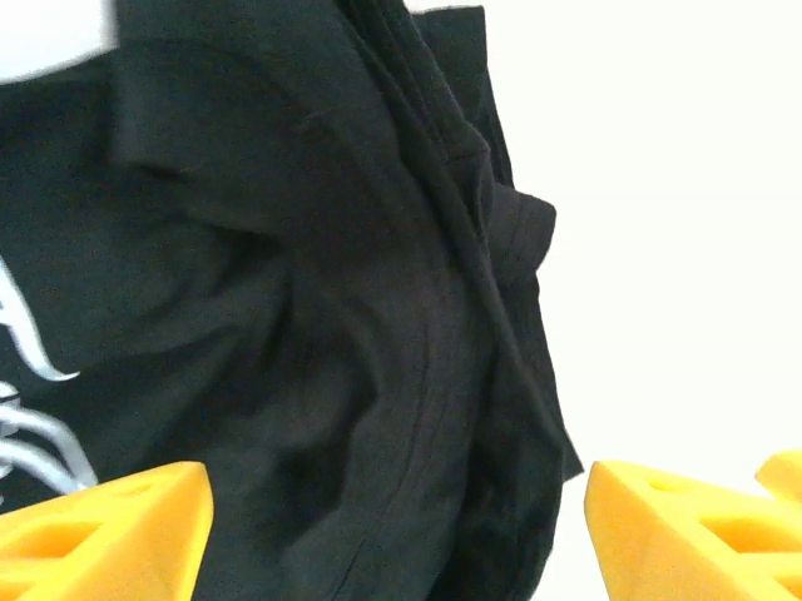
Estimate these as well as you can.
Prompt: Relative to my fingertips, how far to the side is the t-shirt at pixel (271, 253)? Report lengths in m. Reply in plain English.
Response: The side-to-side move that centers the gripper on the t-shirt is 0.041 meters left.

Prompt: From the tips of the fingers, how far forward along the approach axis is the t-shirt? Report lengths in m. Reply in plain English.
Response: The approach-axis offset between the TCP and the t-shirt is 0.087 meters.

